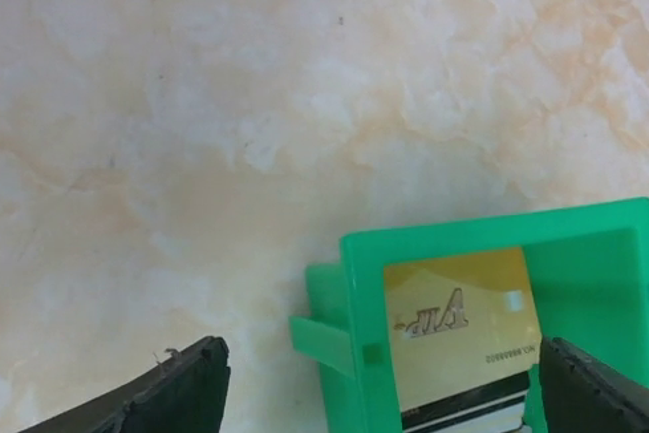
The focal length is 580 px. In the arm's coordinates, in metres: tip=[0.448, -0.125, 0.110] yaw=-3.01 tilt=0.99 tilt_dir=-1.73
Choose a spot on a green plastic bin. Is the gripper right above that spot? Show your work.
Green plastic bin: pixel (605, 311)
Spot straight below the gripper: (363, 350)
Error right in the picture ≈ 0.106 m
Error up in the picture ≈ 0.011 m
Picture right, in the arm's axes = (cos(yaw), sin(yaw)) = (cos(-3.01), sin(-3.01)) = (-0.991, -0.131)
Picture up, in the arm's axes = (-sin(yaw), cos(yaw)) = (0.131, -0.991)
Move = error right × picture right + error up × picture up = 0.106 × (-0.991, -0.131) + 0.011 × (0.131, -0.991) = (-0.104, -0.025) m
Goal = tip + move = (0.448, -0.125) + (-0.104, -0.025) = (0.344, -0.150) m
Distance to move = √((-0.104)² + (-0.025)²) = 0.107 m
Lined up (within 0.02 m)? 0.107 ≥ 0.02, so no
